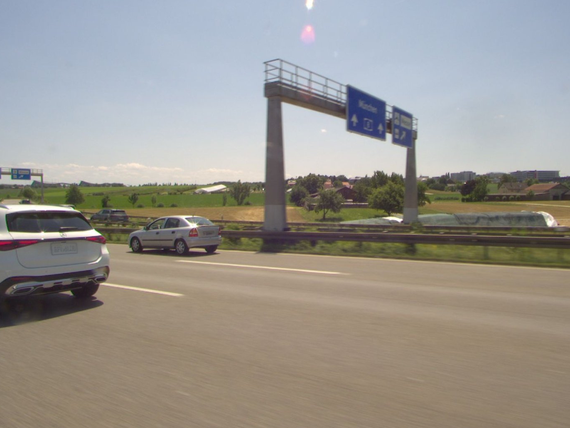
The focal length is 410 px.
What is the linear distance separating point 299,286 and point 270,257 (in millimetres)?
6000

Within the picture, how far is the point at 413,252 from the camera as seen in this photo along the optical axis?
1379 cm

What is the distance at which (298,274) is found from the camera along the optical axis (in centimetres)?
1034

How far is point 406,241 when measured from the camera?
45.0ft

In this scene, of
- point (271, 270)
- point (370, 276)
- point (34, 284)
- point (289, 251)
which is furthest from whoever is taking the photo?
point (289, 251)

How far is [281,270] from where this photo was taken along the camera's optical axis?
36.0 feet

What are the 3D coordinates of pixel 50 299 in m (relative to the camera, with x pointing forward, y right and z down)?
(5.24, -2.92, 1.02)

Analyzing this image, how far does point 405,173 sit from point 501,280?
24442mm

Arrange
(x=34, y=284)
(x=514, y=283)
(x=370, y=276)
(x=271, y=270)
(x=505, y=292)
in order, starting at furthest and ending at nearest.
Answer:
(x=271, y=270)
(x=370, y=276)
(x=514, y=283)
(x=505, y=292)
(x=34, y=284)

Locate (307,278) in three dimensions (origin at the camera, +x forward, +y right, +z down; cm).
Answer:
(978, 54, 147)

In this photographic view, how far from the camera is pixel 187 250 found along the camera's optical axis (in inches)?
589

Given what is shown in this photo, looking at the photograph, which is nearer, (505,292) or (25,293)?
(25,293)

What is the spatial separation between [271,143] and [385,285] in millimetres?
11587

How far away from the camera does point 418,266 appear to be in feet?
38.3

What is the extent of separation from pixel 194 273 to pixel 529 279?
8.06 metres

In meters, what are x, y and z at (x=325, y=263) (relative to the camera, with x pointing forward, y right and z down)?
(12.67, 1.28, 1.47)

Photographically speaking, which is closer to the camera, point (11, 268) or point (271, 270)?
point (11, 268)

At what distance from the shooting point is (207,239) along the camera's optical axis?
47.4 feet

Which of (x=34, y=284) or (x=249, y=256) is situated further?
(x=249, y=256)

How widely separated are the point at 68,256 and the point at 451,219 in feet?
219

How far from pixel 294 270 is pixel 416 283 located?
3.37 metres

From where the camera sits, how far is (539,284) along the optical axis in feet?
28.1

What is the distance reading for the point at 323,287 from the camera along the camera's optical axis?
8.41 m
